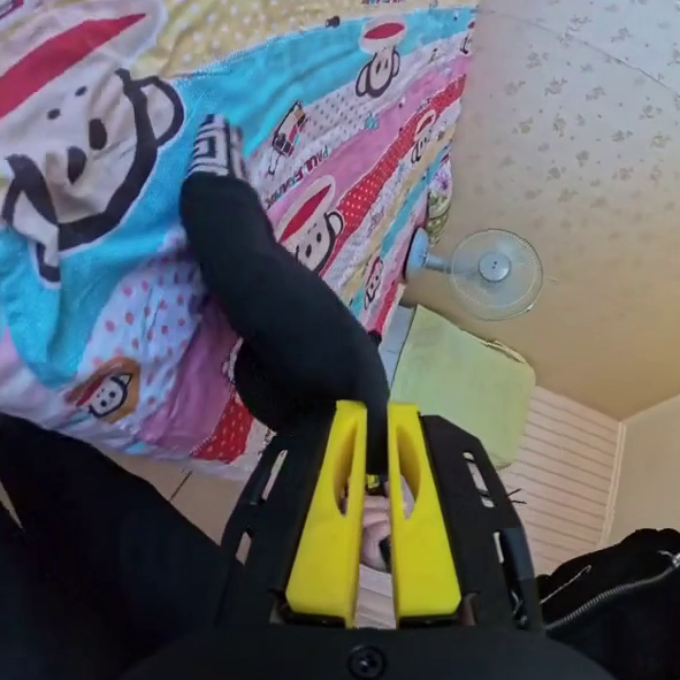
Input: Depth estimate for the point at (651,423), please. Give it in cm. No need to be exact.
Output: I'd estimate 223 cm.
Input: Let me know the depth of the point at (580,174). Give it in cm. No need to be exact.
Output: About 124 cm from the camera.
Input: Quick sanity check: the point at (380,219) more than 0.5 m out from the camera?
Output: Yes.
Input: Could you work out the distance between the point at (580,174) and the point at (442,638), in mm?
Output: Just about 1883 mm.
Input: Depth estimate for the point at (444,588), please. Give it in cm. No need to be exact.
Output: Maybe 5 cm.
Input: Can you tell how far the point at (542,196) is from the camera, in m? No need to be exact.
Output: Roughly 1.45 m from the viewpoint.
